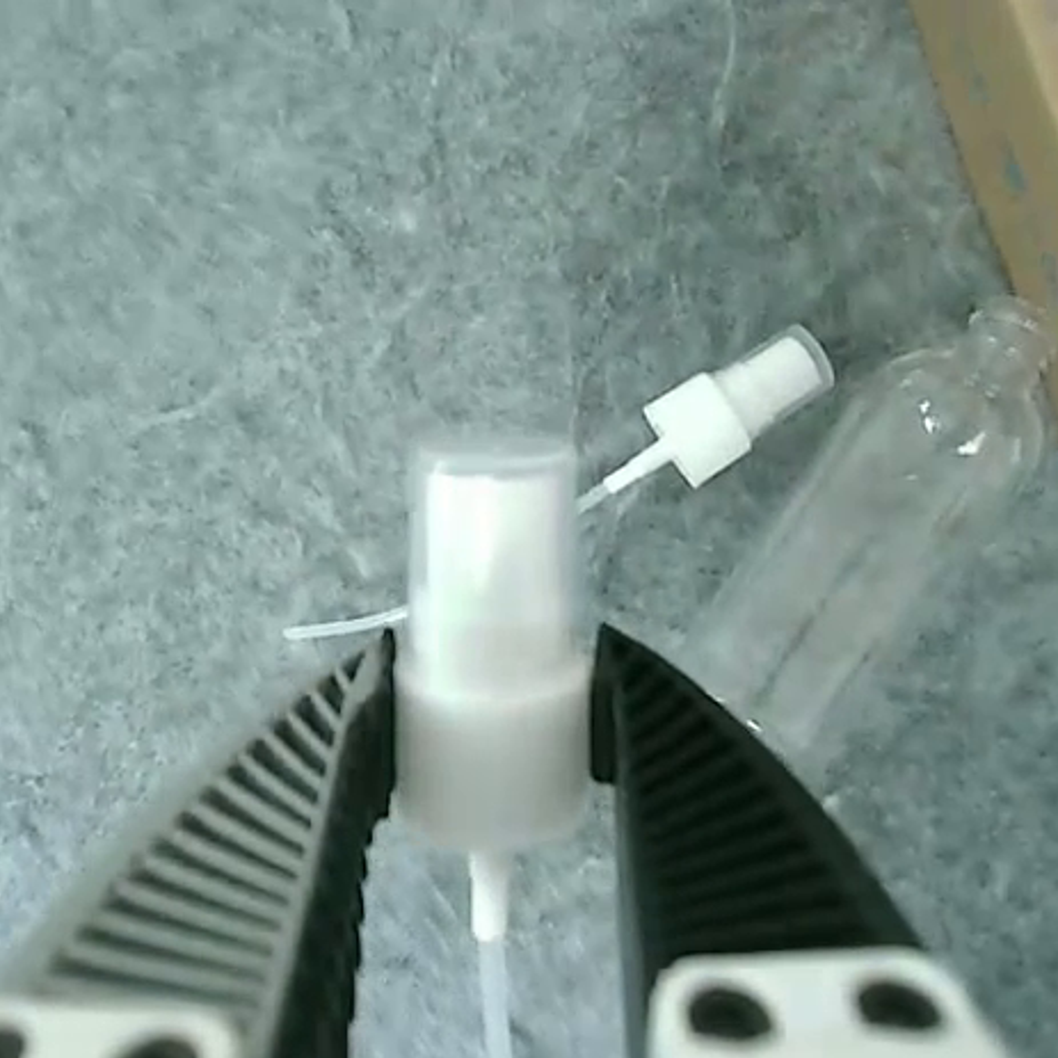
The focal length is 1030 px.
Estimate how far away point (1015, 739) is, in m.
0.239
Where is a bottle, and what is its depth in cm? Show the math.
Pixel: (944, 433)
Edge pixels: (812, 464), (937, 552)
Span in the image = sqrt((937 - 812)^2 + (552 - 464)^2) = 153 px
Physical span: about 3.5 cm
Distance = focal length * physical span / span in the image = 1030 * 3.5 / 153 = 23.6 cm
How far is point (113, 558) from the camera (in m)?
0.276
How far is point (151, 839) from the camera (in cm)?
9.4
